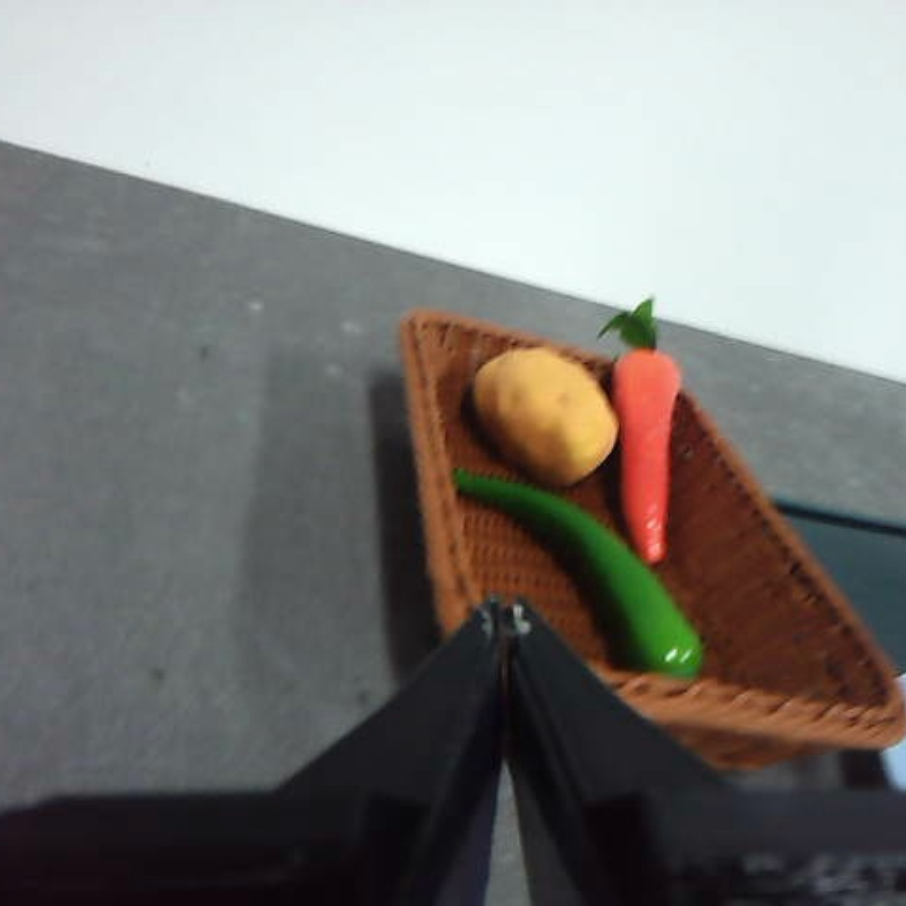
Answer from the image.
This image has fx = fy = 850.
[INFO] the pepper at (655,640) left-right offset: 6cm to the right.
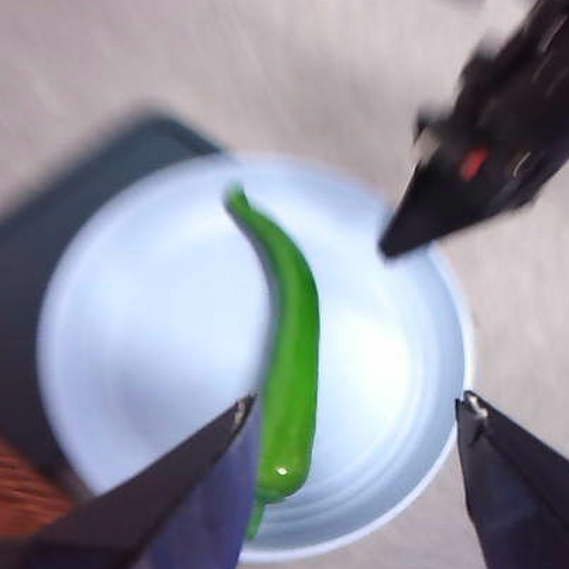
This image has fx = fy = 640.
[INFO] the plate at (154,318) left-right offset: 12cm to the left.
